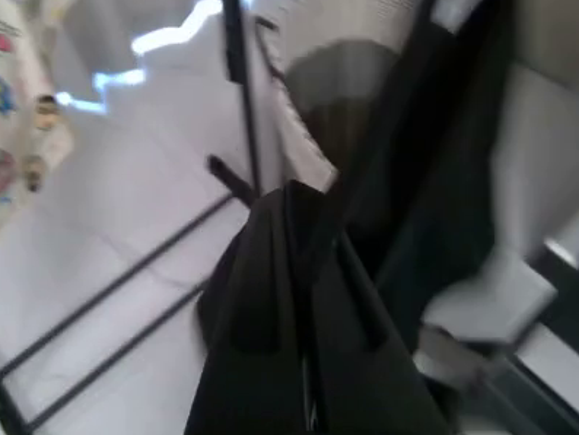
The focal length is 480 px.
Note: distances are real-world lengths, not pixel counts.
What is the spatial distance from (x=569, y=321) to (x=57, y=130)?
618 millimetres

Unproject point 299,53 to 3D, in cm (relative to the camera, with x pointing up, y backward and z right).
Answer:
(34.9, -101.7, 2.0)

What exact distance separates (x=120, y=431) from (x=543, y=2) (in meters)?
1.47

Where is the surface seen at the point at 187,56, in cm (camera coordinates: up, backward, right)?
(49.3, -143.4, -31.3)

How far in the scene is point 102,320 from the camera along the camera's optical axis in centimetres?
101.8

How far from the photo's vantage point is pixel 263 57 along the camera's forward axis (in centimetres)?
78.4

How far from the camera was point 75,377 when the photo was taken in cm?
95.5

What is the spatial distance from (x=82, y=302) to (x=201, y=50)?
2.761ft

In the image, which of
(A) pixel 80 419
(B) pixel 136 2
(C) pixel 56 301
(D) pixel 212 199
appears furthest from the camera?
(B) pixel 136 2

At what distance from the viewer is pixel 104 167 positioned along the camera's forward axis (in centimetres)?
123.1

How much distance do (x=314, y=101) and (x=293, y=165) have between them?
0.35 metres

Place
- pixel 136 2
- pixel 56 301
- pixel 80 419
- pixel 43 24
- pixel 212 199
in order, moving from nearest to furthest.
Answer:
pixel 43 24, pixel 80 419, pixel 56 301, pixel 212 199, pixel 136 2

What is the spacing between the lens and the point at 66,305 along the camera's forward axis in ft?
3.40

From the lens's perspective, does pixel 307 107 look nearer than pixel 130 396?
No

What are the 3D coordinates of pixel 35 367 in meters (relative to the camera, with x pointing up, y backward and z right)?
(-0.319, -0.964, -0.539)

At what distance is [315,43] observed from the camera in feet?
3.40

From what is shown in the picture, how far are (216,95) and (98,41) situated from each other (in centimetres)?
38.1

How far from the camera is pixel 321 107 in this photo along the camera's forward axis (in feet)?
3.81

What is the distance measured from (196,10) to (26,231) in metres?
0.89

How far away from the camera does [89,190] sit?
46.98 inches

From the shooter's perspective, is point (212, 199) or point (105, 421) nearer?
point (105, 421)

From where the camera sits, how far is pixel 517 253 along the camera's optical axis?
112.8 cm

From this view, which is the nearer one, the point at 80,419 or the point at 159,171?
the point at 80,419
